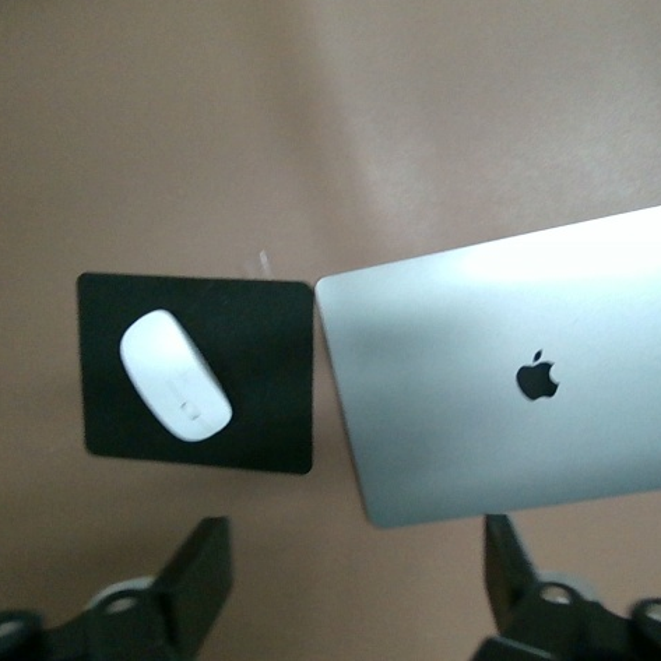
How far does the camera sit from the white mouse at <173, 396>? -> Its depth is about 43.4 centimeters.
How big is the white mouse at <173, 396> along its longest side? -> Roughly 11.0 centimeters at its longest.
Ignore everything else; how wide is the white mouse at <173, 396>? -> roughly 6.0 centimeters
